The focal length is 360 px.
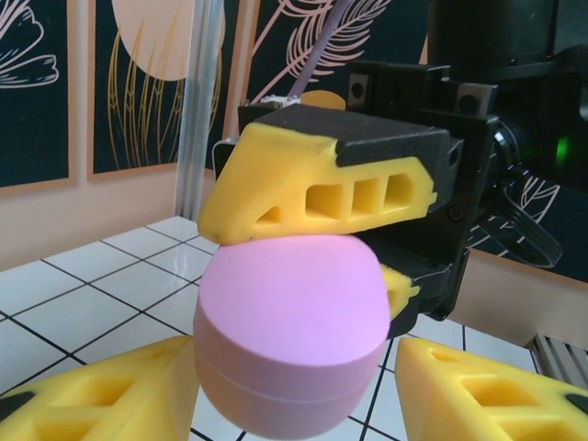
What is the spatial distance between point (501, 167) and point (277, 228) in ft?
0.39

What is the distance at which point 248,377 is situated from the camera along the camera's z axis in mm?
61

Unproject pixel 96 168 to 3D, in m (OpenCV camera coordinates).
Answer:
(-0.322, -0.089, 0.592)

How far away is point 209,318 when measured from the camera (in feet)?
0.22

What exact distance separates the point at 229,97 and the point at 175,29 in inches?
5.99

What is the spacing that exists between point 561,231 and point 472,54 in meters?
0.54

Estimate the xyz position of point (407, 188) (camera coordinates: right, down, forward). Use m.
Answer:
(0.033, -0.010, 0.104)

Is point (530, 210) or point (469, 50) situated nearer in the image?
point (469, 50)

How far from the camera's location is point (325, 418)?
0.07m

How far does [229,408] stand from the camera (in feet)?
0.22

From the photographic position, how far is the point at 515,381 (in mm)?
69

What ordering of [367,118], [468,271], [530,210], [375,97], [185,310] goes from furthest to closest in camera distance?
[468,271]
[530,210]
[185,310]
[375,97]
[367,118]

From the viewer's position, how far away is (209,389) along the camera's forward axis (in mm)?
69

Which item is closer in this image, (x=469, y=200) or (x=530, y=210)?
(x=469, y=200)

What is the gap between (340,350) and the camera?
0.06 meters

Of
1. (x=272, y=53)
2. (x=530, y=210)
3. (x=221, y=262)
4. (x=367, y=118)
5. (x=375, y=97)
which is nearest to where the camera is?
(x=221, y=262)

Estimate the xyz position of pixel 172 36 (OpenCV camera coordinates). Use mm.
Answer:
(-219, -340, 658)

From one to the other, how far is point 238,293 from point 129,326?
0.42 meters

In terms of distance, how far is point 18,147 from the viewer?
0.47m

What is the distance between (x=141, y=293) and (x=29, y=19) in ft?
1.22

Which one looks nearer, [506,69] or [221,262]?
[221,262]

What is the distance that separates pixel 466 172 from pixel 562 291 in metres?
0.62

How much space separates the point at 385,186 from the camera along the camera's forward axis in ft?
0.33
